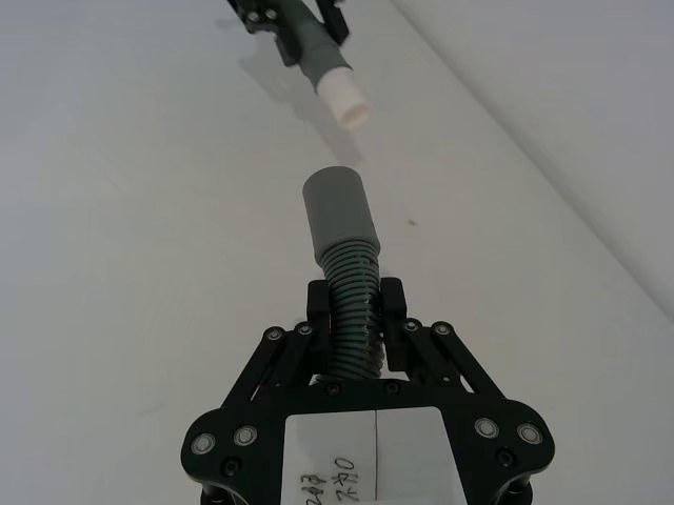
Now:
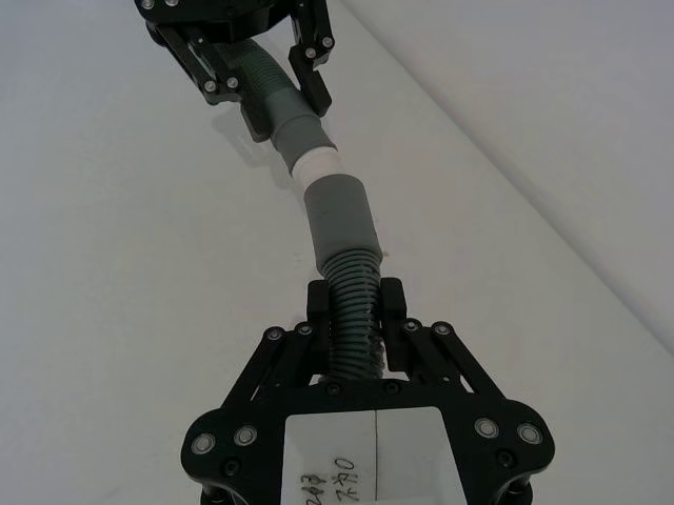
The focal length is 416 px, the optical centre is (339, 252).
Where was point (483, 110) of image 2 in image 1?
[490, 93]
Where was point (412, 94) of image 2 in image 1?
[421, 75]
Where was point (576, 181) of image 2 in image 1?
[577, 162]
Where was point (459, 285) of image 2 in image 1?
[461, 252]
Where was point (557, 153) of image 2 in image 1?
[559, 134]
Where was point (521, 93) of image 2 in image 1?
[527, 75]
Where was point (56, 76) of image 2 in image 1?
[82, 46]
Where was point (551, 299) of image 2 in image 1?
[548, 269]
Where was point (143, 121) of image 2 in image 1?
[164, 90]
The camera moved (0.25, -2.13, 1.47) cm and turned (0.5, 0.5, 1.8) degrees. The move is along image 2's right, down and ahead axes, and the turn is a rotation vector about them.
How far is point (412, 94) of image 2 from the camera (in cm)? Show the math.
In image 1: (421, 75)
Lens distortion: small
Without the rotation = (421, 75) rotated by (-0.5, -0.5, -1.8) degrees = (411, 77)
Shift in y = 77 - 94 = -17 px
Pixels from centre = 77 - 252 = -175 px
Depth = (focal length * move down - pixels from centre * move ahead) / shift = (416 * (-2.13) - (-175) * 1.47) / (-17) = (-886.08 - (-257.25)) / (-17) = -628.83 / (-17) = 37.0 cm
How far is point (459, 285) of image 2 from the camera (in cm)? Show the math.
In image 1: (461, 252)
Lens distortion: small
Without the rotation = (461, 252) rotated by (-0.5, -0.5, -1.8) degrees = (457, 252)
Shift in y = 252 - 285 = -33 px
Pixels from centre = 252 - 252 = 0 px
Depth = (focal length * move down - pixels from centre * move ahead) / shift = (416 * (-2.13) - 0 * 1.47) / (-33) = (-886.08 - 0) / (-33) = -886.08 / (-33) = 26.9 cm
